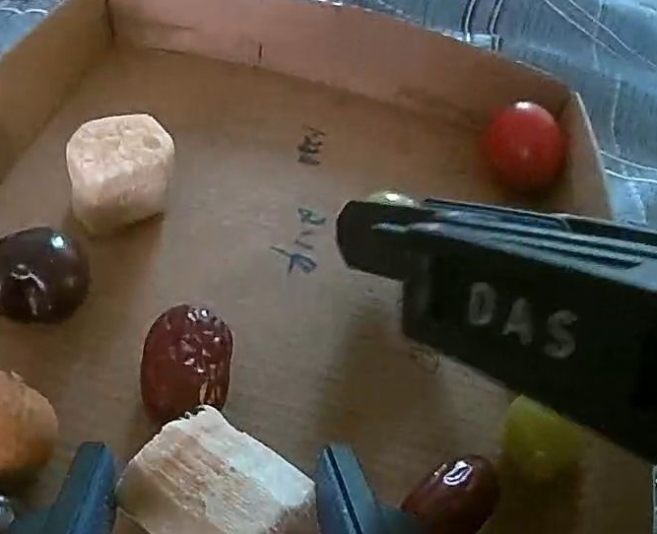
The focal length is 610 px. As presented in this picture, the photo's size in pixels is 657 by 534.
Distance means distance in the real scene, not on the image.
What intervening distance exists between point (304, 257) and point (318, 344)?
1.19 inches

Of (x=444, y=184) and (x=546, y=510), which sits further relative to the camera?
(x=444, y=184)

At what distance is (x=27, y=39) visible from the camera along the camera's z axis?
0.177 m

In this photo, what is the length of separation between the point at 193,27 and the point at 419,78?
0.094 m

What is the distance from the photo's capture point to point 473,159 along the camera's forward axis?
23.5 cm

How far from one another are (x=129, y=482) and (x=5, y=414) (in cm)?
3.1

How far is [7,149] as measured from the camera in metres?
0.180

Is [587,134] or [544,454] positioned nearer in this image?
[544,454]

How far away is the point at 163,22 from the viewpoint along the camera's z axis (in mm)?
233

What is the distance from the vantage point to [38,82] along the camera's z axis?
191 mm

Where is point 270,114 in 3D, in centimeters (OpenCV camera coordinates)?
(-2.1, -5.7, 22.4)

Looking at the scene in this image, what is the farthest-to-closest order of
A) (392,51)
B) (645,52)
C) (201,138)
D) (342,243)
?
1. (645,52)
2. (392,51)
3. (201,138)
4. (342,243)

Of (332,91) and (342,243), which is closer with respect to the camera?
(342,243)

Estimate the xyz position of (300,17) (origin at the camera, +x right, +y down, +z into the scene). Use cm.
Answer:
(-0.8, -10.0, 22.9)

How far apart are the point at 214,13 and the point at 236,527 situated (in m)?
0.200

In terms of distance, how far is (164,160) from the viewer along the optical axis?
16.5 cm

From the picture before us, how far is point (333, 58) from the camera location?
23.8 centimetres

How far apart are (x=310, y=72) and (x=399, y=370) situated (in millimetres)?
135

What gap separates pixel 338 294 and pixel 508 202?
0.281ft

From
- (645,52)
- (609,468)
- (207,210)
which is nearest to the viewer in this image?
(609,468)

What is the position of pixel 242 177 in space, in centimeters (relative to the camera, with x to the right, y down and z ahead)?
(-2.8, -3.0, 19.9)

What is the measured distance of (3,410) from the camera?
0.367 feet

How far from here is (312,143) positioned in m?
0.218
